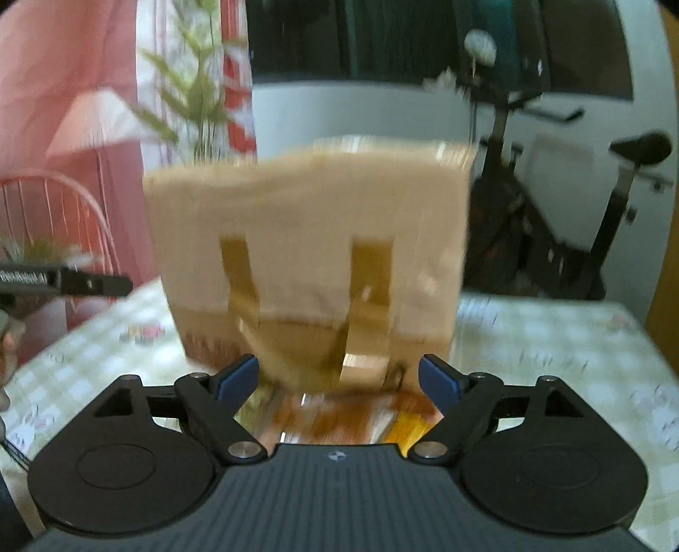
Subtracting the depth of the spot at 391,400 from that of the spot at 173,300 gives 4.9 cm.
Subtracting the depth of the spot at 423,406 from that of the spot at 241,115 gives 52.4 cm.
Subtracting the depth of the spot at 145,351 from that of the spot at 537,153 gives 76.2 cm.
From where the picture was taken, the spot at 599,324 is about 34.0 cm away.
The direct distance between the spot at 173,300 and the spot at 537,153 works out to 147.6 cm.
